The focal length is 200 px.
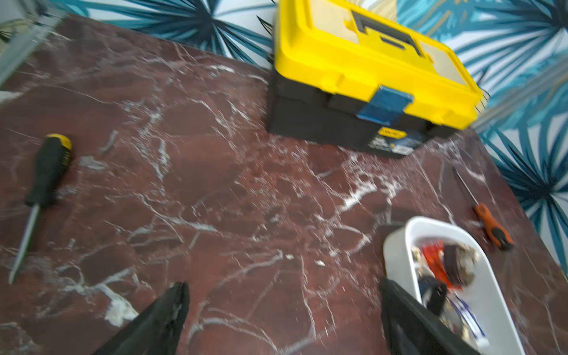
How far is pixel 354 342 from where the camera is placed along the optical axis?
268 mm

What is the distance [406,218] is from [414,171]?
0.134m

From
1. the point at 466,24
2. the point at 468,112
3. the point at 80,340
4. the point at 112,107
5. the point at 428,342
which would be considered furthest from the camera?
the point at 466,24

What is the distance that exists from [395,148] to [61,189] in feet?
1.796

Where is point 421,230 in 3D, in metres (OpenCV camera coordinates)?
(0.228, 0.083, 0.327)

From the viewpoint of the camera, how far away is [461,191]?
49.6cm

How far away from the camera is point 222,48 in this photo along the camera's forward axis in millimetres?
462

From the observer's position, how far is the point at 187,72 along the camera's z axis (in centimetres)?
39.3

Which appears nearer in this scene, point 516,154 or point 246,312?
point 246,312

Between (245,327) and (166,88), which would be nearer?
(245,327)

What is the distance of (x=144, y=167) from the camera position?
0.286 m

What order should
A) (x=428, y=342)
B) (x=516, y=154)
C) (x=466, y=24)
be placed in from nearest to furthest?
(x=428, y=342), (x=466, y=24), (x=516, y=154)

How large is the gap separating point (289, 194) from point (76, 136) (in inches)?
12.44

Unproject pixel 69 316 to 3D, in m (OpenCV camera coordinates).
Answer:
(-0.215, 0.131, 0.199)

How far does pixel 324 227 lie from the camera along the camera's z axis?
1.088 feet

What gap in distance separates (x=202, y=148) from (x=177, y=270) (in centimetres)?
17.4

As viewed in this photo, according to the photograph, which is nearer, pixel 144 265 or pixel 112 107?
pixel 144 265

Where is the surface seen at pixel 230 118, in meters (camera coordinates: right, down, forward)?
(-0.100, -0.102, 0.374)

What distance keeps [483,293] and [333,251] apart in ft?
0.815

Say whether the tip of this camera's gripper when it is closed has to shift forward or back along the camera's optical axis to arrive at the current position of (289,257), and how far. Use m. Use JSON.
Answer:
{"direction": "forward", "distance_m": 0.196}

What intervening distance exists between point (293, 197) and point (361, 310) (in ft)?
0.608

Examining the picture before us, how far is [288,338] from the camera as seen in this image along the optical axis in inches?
9.70

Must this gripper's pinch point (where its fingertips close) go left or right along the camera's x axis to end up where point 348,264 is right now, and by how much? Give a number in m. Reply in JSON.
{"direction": "right", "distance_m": 0.104}

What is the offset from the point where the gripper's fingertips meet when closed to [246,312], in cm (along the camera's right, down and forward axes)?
(-4.6, 10.7, 15.0)

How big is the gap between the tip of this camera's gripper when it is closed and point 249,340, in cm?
19.5

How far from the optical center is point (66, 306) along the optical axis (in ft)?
0.660

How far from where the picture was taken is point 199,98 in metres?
0.374
